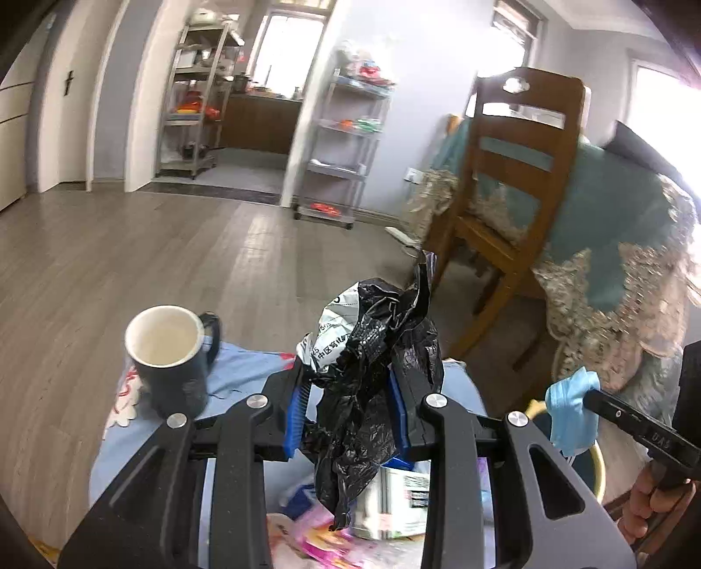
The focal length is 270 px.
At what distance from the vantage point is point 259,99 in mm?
2542

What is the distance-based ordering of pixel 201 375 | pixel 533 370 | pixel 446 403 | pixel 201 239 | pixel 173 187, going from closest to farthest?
pixel 446 403 → pixel 201 375 → pixel 533 370 → pixel 201 239 → pixel 173 187

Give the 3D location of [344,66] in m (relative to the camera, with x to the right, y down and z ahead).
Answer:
(-0.017, -1.136, 1.046)

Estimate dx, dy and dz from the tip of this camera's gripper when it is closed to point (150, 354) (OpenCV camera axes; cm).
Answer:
(-19.3, 3.2, 7.7)

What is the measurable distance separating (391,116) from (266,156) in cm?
208.9

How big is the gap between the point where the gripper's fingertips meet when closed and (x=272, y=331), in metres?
0.645

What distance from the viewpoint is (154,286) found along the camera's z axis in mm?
720

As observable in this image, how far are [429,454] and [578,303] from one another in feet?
1.757

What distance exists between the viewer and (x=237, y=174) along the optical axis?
203.5cm

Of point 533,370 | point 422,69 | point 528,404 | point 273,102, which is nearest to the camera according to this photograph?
point 528,404

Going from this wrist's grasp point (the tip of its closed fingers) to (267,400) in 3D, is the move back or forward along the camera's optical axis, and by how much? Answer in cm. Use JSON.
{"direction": "back", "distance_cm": 5.6}

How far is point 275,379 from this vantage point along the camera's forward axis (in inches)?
3.54

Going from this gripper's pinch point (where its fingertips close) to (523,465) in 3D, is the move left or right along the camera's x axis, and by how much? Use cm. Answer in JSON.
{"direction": "right", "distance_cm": 4.3}

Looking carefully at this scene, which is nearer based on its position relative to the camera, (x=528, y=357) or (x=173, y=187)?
(x=528, y=357)

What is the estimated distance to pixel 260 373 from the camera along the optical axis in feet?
1.056

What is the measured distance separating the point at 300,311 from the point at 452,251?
55.4 centimetres

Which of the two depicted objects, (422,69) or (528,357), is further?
(422,69)

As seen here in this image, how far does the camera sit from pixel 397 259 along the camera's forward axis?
4.446 feet

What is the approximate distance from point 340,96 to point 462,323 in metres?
1.302

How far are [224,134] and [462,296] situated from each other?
124.98 inches

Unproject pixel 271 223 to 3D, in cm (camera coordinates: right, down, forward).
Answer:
(-39.3, -32.7, 133.0)

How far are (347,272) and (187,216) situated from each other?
0.886m

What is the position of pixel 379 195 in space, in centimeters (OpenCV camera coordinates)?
(20.4, -58.4, 166.1)

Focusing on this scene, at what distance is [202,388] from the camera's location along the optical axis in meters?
0.241

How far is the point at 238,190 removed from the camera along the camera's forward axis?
1679 millimetres

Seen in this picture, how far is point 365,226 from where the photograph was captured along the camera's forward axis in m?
1.646

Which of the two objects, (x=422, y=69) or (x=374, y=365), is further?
(x=422, y=69)
